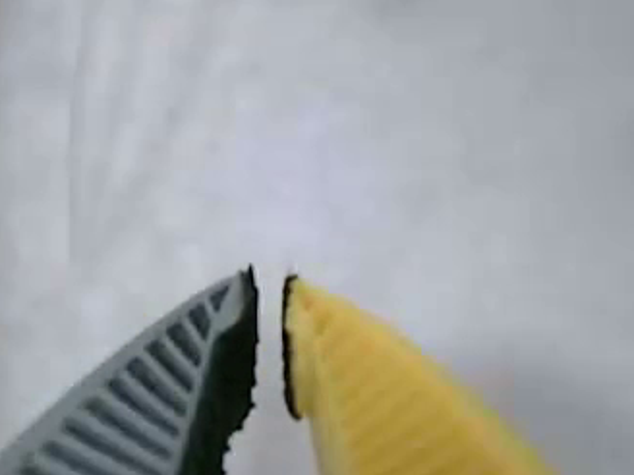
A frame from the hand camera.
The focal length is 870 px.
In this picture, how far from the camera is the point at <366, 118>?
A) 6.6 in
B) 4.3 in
A) 6.6 in

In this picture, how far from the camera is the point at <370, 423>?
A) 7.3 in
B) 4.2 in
B) 4.2 in

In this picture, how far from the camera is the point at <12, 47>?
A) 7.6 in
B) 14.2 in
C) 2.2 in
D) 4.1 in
A) 7.6 in

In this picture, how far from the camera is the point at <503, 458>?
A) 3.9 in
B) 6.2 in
A) 3.9 in

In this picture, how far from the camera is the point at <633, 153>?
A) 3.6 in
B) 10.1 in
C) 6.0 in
C) 6.0 in

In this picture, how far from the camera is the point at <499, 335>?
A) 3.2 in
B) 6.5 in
B) 6.5 in

